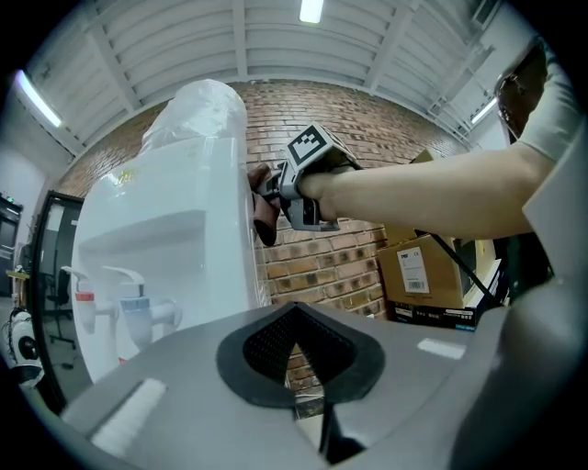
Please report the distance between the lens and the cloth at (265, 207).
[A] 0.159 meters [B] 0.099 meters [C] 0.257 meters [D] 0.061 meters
C

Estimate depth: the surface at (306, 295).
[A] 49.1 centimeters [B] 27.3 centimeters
A

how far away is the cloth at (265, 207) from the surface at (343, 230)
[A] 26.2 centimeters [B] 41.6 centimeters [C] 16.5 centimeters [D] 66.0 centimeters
B

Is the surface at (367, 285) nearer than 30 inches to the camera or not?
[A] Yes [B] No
A

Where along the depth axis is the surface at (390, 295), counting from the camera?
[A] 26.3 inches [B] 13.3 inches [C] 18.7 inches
C

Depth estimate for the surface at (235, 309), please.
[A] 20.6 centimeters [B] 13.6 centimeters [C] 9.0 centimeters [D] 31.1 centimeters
C

